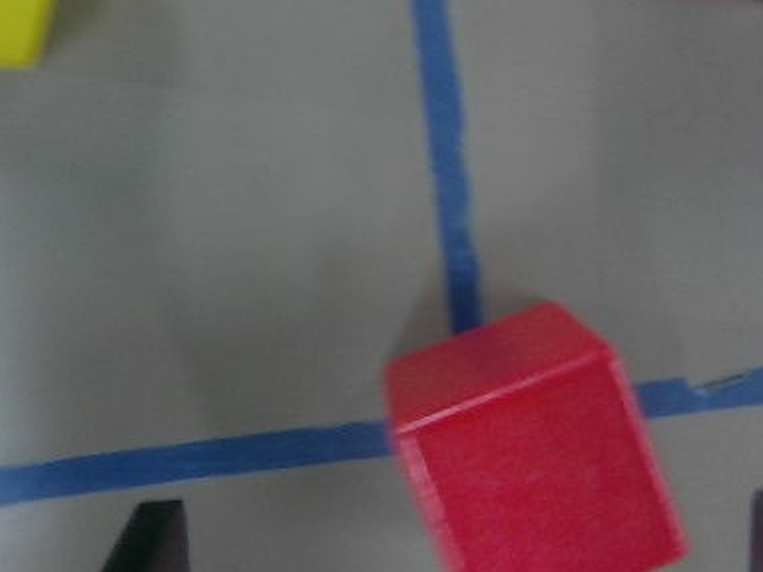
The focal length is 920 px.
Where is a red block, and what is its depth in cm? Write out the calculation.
Position in the image: (524, 449)
Edges: (420, 506), (641, 419)
Span in pixels = sqrt((641 - 420)^2 + (506 - 419)^2) = 238 px
Physical span ≈ 5.2 cm
Depth = focal length * physical span / span in pixels = 920 * 5.2 / 238 = 20.1 cm
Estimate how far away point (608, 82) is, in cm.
25.8
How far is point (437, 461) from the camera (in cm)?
20.0
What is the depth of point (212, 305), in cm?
26.0
